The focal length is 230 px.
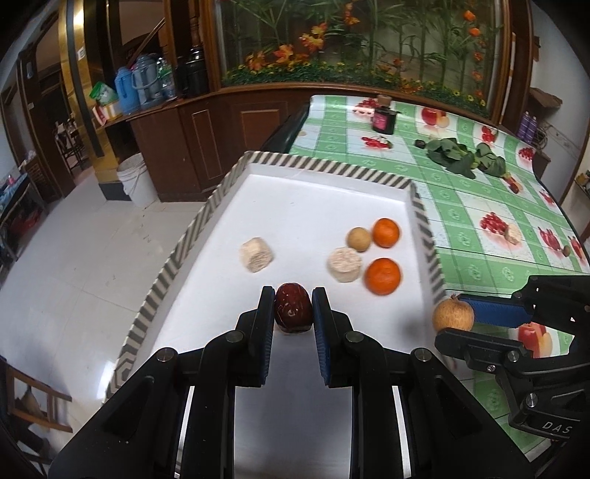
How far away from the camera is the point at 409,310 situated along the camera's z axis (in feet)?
0.586

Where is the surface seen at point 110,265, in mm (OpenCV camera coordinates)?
(-1220, 163, 1165)

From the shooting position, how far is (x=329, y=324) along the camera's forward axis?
9.1 cm

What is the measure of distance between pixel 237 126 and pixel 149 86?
2.124 ft

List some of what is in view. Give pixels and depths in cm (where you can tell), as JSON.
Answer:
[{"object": "green checked tablecloth", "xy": [479, 192], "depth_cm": 31.3}, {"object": "small tan longan", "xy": [358, 238], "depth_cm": 21.2}, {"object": "white tray", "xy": [332, 172], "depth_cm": 28.2}, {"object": "dark red jujube", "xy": [292, 307], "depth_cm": 11.3}, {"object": "dark jar", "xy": [384, 118], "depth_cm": 43.7}, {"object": "pale chunk", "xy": [512, 233]}]

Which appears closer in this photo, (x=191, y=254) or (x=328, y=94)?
(x=191, y=254)

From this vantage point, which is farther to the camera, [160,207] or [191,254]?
[160,207]

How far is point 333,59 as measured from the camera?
978 millimetres

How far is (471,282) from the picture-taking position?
0.195m

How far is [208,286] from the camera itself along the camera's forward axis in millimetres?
190

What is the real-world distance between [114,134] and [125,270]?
3.618 ft

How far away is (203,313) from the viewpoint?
173 mm

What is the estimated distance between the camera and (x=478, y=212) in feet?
0.895

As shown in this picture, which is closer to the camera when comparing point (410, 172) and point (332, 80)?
point (410, 172)

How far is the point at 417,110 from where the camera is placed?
485 millimetres

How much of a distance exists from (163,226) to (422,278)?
61.98 inches

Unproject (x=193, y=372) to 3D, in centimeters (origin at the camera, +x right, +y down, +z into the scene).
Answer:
(-3.5, 4.7, 6.5)

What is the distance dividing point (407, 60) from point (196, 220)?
146.0 cm
